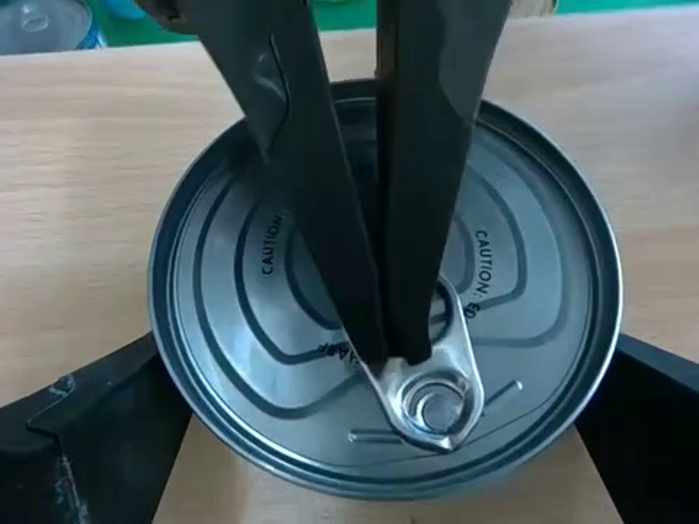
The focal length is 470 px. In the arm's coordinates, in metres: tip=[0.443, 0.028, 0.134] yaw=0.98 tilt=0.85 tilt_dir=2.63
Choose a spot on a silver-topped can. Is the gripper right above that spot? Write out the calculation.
Silver-topped can: at (300, 318)
Going straight down, the gripper lands at: (388, 343)
Offset right in the image ≈ -0.016 m
Offset up in the image ≈ -0.001 m
Image right, in the arm's axes = (cos(yaw), sin(yaw)) = (cos(0.98), sin(0.98)) = (0.557, 0.830)
Image up, in the arm's axes = (-sin(yaw), cos(yaw)) = (-0.830, 0.557)
Move = offset right × image right + offset up × image up = -0.016 × (0.557, 0.830) + (-0.001) × (-0.830, 0.557) = (-0.008, -0.014) m
Goal = tip + move = (0.443, 0.028) + (-0.008, -0.014) = (0.435, 0.014) m
Distance to move = √((-0.008)² + (-0.014)²) = 0.016 m
Lined up (within 0.02 m)? 0.016 < 0.02, so yes
